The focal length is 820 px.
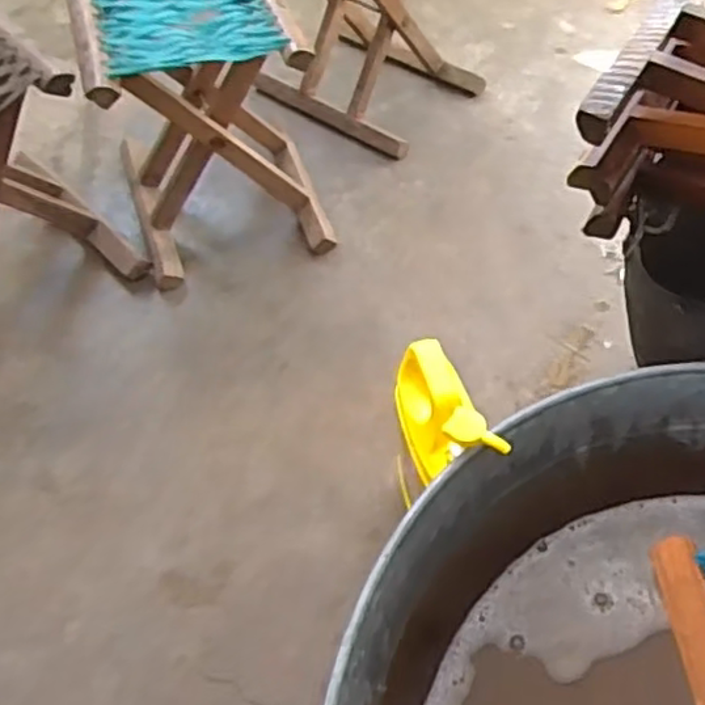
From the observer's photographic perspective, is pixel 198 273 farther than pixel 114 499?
Yes

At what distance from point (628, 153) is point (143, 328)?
2.054 feet

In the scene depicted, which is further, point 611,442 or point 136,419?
point 136,419

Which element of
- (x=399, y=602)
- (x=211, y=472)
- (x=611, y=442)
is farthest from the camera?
(x=211, y=472)

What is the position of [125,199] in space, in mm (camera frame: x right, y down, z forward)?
(-320, -225, 1231)

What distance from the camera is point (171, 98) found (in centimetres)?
97.5

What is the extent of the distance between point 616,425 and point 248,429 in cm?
41.5

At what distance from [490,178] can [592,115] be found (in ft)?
2.037

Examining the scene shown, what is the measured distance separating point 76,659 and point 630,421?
55.3 centimetres

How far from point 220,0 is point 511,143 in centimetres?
52.1

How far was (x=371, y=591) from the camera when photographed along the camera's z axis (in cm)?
60.1

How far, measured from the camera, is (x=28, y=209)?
103.6 cm

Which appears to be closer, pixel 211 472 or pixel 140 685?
pixel 140 685

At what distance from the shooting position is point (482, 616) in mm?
727

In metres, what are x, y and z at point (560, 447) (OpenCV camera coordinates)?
(0.187, 0.083, 0.720)

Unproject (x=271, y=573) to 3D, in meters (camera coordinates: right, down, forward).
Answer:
(-0.074, 0.215, 0.843)

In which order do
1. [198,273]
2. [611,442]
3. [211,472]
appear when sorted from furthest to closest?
[198,273]
[211,472]
[611,442]

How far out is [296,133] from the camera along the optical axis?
4.179 feet

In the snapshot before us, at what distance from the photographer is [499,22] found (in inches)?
58.76

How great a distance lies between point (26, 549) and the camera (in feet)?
2.923

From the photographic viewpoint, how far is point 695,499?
2.602ft

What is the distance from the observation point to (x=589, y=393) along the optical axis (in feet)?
2.331

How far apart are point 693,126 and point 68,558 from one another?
734 mm
